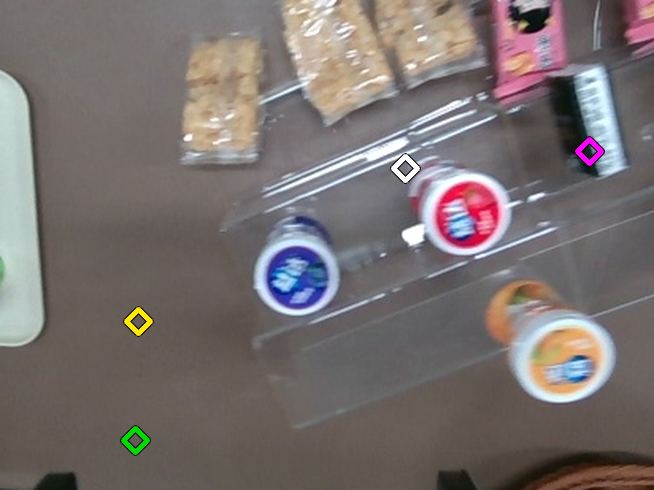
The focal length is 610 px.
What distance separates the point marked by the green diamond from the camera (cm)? 62.9 cm
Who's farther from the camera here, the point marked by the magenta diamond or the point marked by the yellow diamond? The point marked by the yellow diamond
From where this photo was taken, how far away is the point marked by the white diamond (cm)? 56.4 cm
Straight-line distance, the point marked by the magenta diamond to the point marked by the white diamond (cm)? 17.5 cm
